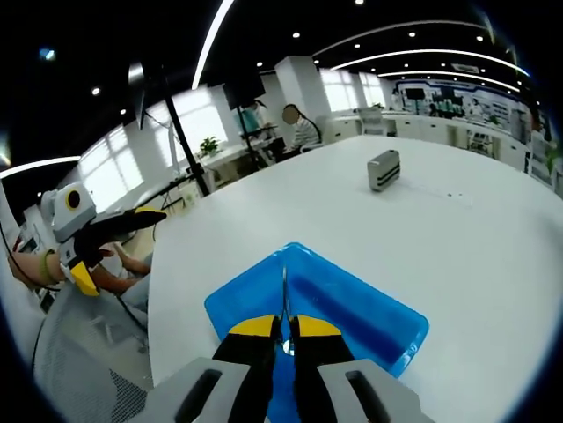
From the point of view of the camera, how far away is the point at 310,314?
0.588 feet

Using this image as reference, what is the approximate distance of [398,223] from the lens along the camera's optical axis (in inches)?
10.27

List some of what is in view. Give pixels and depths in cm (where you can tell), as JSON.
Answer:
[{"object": "container", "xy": [361, 308], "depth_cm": 14.4}, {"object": "tweezers", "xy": [284, 292]}]

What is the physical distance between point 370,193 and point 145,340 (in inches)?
19.66

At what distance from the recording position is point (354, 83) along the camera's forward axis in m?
4.283

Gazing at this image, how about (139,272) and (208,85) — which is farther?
(208,85)

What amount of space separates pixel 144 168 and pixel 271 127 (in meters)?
3.141

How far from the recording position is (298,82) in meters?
2.802

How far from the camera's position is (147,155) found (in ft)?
9.781

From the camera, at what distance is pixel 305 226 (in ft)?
1.066

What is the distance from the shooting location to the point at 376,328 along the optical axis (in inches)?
5.27

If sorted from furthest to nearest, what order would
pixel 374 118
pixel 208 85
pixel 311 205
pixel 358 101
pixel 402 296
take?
pixel 358 101
pixel 208 85
pixel 374 118
pixel 311 205
pixel 402 296

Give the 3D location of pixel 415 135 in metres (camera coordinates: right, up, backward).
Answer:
(1.684, 1.153, -1.727)

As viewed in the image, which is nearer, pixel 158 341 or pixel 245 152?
pixel 158 341

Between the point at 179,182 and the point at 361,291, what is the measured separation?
0.765 m

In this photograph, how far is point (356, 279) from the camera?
0.144m

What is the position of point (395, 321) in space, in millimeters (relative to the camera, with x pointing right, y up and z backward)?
(86, -73, -111)

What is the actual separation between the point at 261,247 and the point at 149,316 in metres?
0.234
